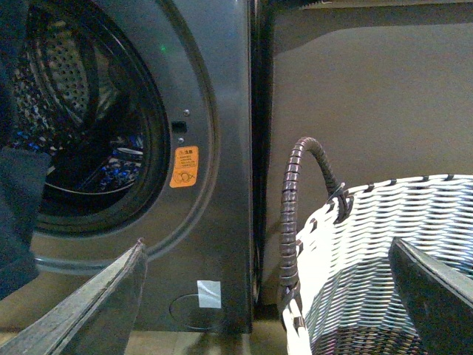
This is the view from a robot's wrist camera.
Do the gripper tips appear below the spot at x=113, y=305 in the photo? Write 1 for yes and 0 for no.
0.

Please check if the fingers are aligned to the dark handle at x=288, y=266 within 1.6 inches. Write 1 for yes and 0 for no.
0

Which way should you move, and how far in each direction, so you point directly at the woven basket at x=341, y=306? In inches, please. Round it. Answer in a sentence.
Lining up the fingers on the woven basket means moving them 6 inches to the right and 12 inches down.

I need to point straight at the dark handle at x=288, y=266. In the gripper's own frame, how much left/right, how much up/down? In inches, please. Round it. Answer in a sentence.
The sideways and vertical offset from the gripper's axis to the dark handle at x=288, y=266 is 1 inch to the right and 3 inches down.

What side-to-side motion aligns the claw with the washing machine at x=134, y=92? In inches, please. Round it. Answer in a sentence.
The side-to-side move that centers the gripper on the washing machine at x=134, y=92 is 5 inches to the left.

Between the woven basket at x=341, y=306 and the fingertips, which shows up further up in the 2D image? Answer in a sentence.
The fingertips are further up in the 2D image.

